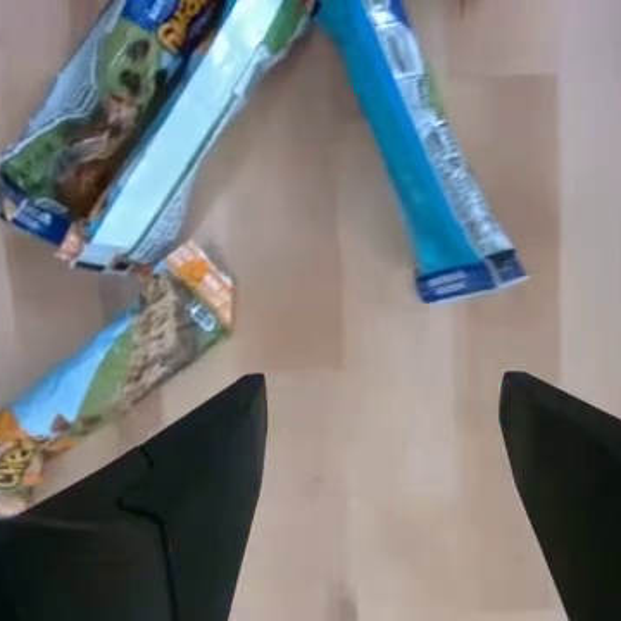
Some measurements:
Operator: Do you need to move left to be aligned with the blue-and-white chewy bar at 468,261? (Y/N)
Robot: N.
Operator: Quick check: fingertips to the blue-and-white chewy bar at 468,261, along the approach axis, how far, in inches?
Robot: 4.0
